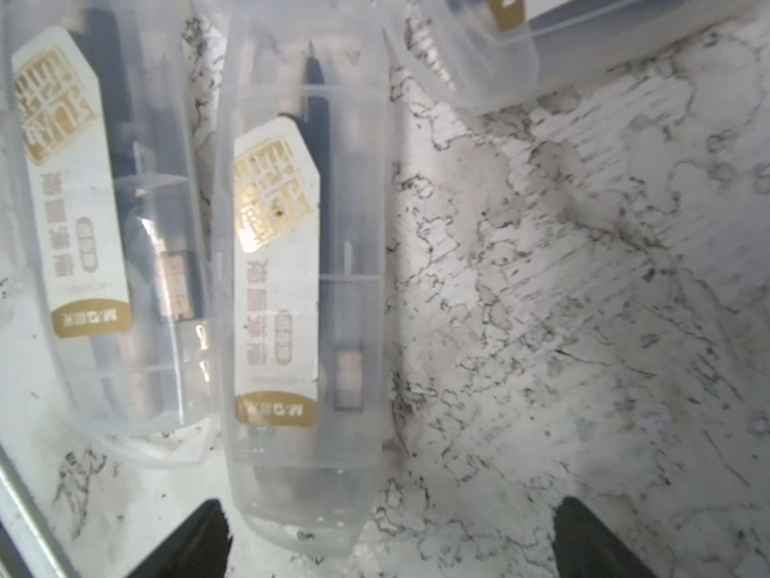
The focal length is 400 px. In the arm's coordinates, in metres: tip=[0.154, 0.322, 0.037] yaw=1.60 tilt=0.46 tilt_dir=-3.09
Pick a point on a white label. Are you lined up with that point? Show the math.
White label: at (54, 79)
Where the gripper would land: (393, 479)
Offset right in the picture: about -0.088 m
Offset up in the picture: about 0.104 m
Picture right, in the arm's axes = (cos(yaw), sin(yaw)) = (cos(1.60), sin(1.60)) = (-0.029, 1.000)
Picture up, in the arm's axes = (-sin(yaw), cos(yaw)) = (-1.000, -0.029)
Move = offset right * picture right + offset up * picture up = -0.088 * (-0.029, 1.000) + 0.104 * (-1.000, -0.029) = (-0.101, -0.091) m
New position = tip + move = (0.154, 0.322) + (-0.101, -0.091) = (0.053, 0.231) m
Distance to move = sqrt((-0.101)^2 + (-0.091)^2) = 0.136 m
Lined up (within 0.02 m)? 0.136 >= 0.02, so no
